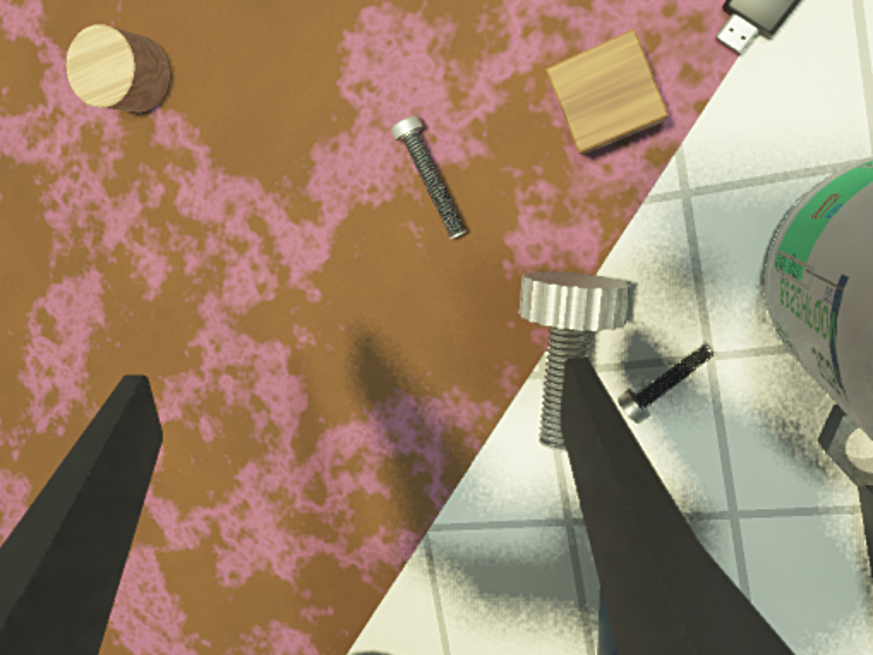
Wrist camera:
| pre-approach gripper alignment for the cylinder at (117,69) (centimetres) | 8 to the left and 3 up |
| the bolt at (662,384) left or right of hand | right |
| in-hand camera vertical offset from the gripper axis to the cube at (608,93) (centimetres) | 4 up |
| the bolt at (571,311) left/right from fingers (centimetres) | 5 to the right |
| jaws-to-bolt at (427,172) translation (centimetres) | 2 to the right, 1 up and 9 forward |
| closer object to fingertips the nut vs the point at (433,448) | point at (433,448) |
